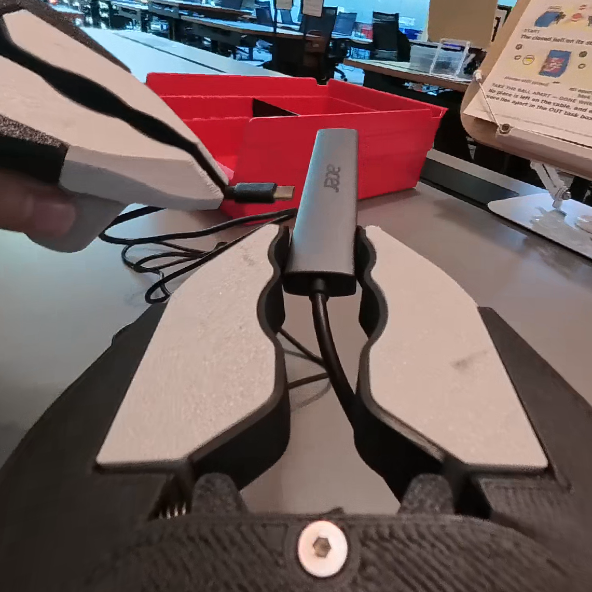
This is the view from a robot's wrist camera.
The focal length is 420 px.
Tell me which of the point at (450,206) and the point at (343,182) is more distant from the lens. -> the point at (450,206)
The plug at (263,192) vs the point at (541,78), which is nearer the lens? -> the plug at (263,192)
How far does the camera sit from the point at (588,241)? -> 42.8 centimetres
What's the distance from my viewpoint to the point at (448,381)? -> 7.6 centimetres
Can you tell how far the hub at (328,190) is from the camera? -> 15.2 centimetres
What is the true 3D distance from the hub at (328,190) to the point at (541,78)? -> 37.1 centimetres
which one is more distant the point at (125,145) or the point at (514,211) -> the point at (514,211)
